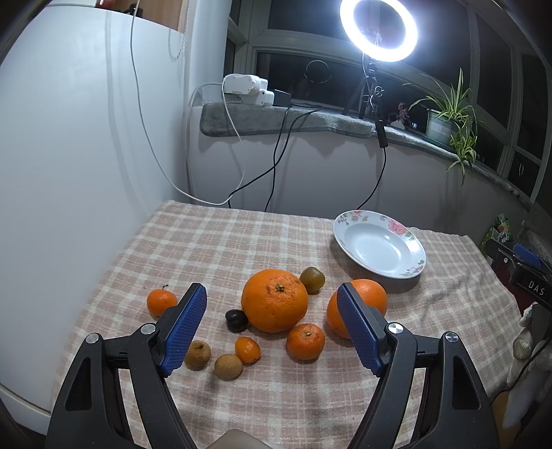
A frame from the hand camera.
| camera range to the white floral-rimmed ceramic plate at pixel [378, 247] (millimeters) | 345 |
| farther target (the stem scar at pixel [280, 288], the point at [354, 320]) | stem scar at pixel [280, 288] |
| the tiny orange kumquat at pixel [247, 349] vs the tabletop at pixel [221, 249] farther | tabletop |
